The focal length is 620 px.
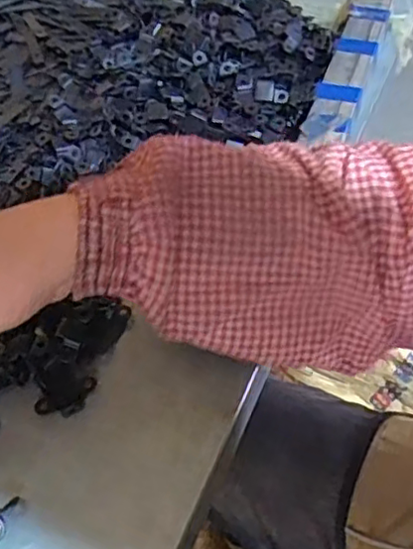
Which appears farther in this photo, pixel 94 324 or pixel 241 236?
pixel 94 324

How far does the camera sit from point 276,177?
29.2 centimetres

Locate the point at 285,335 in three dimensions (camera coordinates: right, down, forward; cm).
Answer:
(3.9, 3.0, 31.3)

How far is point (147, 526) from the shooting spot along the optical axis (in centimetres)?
30.0

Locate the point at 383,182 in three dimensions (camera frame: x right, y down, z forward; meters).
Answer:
(0.087, -0.045, 0.304)

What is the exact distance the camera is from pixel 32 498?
0.311 m

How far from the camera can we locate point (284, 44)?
473mm

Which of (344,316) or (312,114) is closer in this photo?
(344,316)

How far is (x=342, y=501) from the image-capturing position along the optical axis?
0.489 m

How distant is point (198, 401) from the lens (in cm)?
33.3

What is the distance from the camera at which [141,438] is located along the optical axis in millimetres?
327

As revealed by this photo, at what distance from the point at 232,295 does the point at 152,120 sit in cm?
18.7

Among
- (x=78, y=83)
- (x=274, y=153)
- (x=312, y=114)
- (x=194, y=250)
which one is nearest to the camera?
(x=194, y=250)

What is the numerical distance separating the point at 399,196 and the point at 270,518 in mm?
315

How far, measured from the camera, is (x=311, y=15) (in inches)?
20.42

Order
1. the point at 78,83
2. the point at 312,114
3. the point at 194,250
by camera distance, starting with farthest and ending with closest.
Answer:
1. the point at 78,83
2. the point at 312,114
3. the point at 194,250

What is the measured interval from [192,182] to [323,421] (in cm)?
30.1

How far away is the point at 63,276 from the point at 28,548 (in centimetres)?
13.2

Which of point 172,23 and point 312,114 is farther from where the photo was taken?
point 172,23

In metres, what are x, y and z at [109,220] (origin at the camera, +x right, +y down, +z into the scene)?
(-0.043, -0.024, 0.275)

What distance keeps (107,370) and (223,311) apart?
0.295ft

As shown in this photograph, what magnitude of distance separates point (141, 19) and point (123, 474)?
36.5 cm

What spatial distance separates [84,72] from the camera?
18.76 inches
